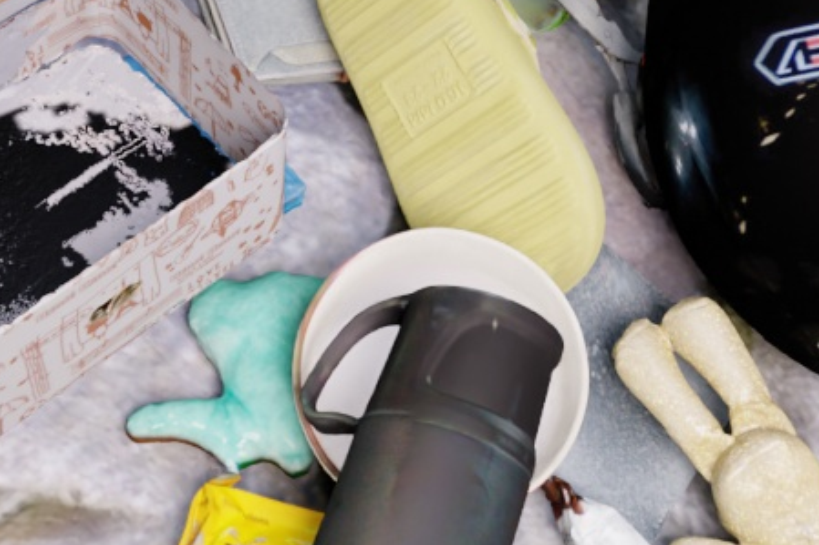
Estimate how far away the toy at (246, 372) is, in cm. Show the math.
Edges: (228, 279), (228, 472)
Physical size: about 7.7 cm
Size in pixels = 472 - 279 = 193 px
Focal length: about 1670 px
Depth = focal length * physical size / size in pixels = 1670 * 7.7 / 193 = 66.6 cm
